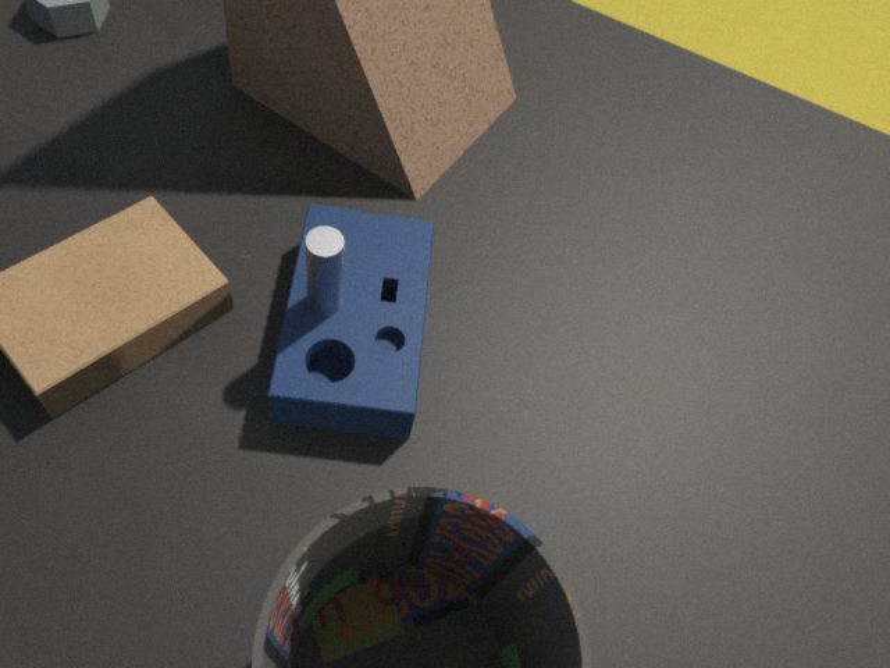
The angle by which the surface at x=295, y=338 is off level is 0 deg.
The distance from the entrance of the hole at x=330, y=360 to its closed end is 0.6 inches.
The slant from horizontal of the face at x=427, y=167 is 58 deg.
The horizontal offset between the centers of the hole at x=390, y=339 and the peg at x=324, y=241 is 1.1 inches.
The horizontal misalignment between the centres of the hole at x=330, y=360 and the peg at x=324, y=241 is 1.0 inches.
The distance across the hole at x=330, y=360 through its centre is 0.7 inches.
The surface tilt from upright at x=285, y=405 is 0 deg.
